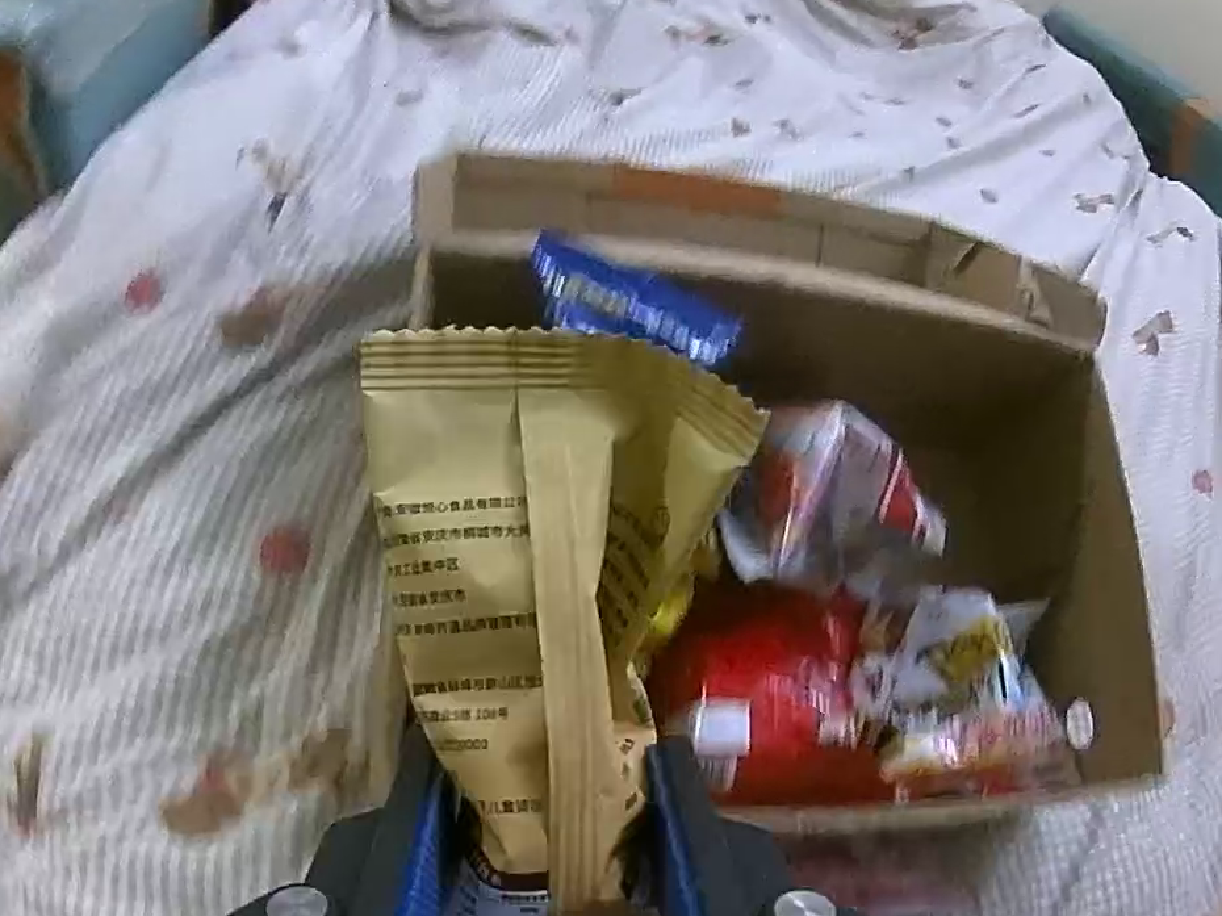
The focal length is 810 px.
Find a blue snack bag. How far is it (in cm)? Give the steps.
Pixel: (603, 298)
Edge pixels: (536, 275), (730, 351)
Size in pixels = √((730 − 536)² + (351 − 275)²) = 208 px
True size ≈ 7.0 cm
Distance from the camera = focal length × true size / size in pixels = 810 × 7.0 / 208 = 27.3 cm
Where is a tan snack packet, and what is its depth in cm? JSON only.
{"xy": [552, 476], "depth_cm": 10.0}
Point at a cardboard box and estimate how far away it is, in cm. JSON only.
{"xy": [961, 346], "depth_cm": 28.8}
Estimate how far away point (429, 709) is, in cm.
9.8
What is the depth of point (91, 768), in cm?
26.8
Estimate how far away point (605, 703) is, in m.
0.097
